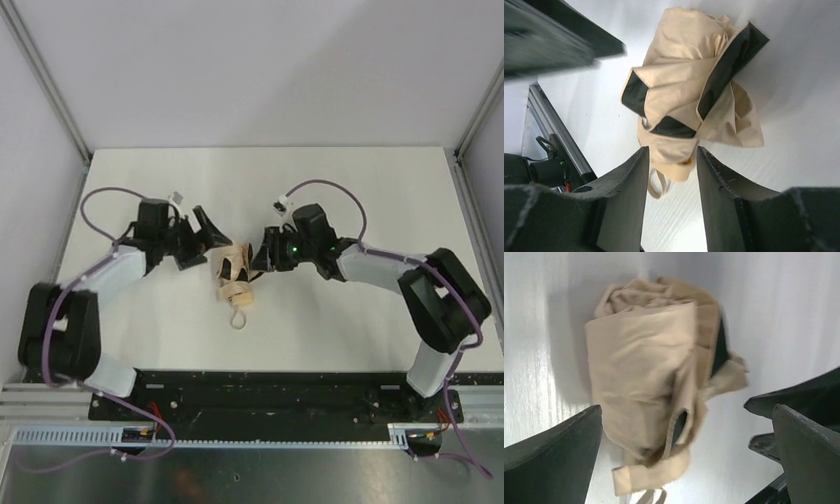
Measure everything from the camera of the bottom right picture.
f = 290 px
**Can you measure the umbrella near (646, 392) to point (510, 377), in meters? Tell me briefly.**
From the umbrella near (646, 392) to point (510, 377) it is 0.078 meters.

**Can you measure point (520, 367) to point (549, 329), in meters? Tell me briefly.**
From point (520, 367) to point (549, 329) it is 0.028 meters.

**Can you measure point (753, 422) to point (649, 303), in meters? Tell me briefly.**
From point (753, 422) to point (649, 303) it is 0.264 meters.

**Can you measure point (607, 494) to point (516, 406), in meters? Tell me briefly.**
From point (607, 494) to point (516, 406) it is 0.113 meters.

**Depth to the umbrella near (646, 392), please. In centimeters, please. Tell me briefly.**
From the lens, the umbrella near (646, 392) is about 18.0 centimeters away.

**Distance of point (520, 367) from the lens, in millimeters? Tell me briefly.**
Looking through the camera, point (520, 367) is about 174 millimeters away.

